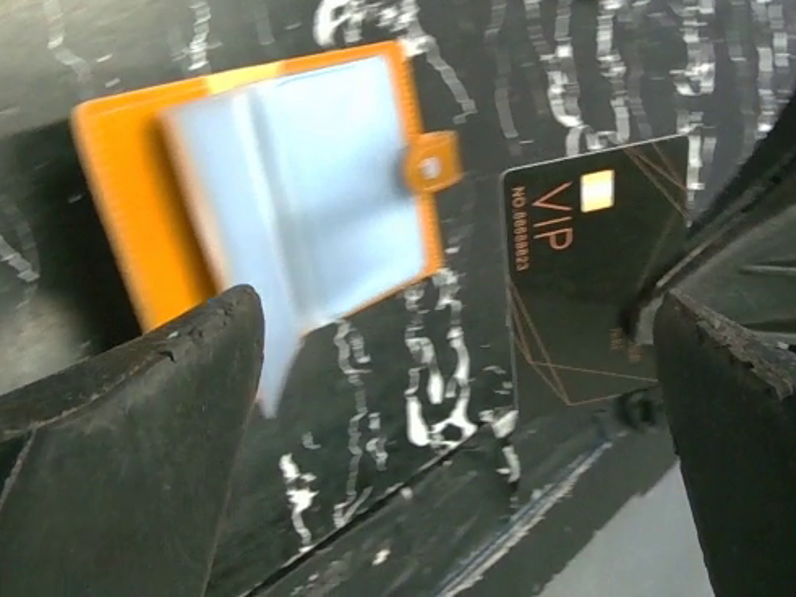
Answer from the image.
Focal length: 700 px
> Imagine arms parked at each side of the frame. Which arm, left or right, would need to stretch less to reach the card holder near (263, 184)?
Left
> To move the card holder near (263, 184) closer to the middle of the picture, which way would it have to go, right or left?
Right
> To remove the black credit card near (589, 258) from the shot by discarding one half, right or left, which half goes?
Right
